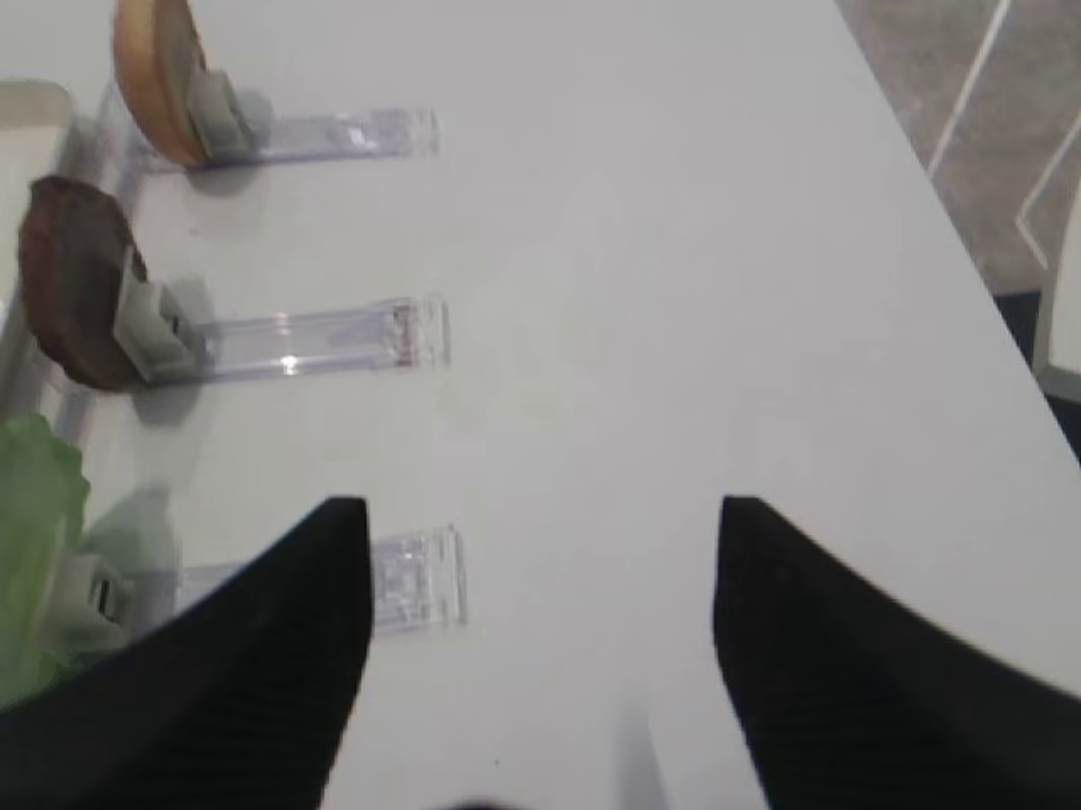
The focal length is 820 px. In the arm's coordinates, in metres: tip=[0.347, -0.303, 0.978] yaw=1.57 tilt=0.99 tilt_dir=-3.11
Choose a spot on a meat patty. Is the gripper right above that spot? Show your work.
Meat patty: pixel (73, 284)
Spot straight below the gripper: (560, 783)
Error right in the picture ≈ -0.181 m
Error up in the picture ≈ 0.159 m
Picture right, in the arm's axes = (cos(yaw), sin(yaw)) = (cos(1.57), sin(1.57)) = (0.001, 1.000)
Picture up, in the arm's axes = (-sin(yaw), cos(yaw)) = (-1.000, 0.001)
Move = error right × picture right + error up × picture up = -0.181 × (0.001, 1.000) + 0.159 × (-1.000, 0.001) = (-0.159, -0.181) m
New position = tip + move = (0.347, -0.303) + (-0.159, -0.181) = (0.188, -0.484) m
Length of the move = √((-0.159)² + (-0.181)²) = 0.241 m
Lined up (within 0.02 m)? 0.241 ≥ 0.02, so no
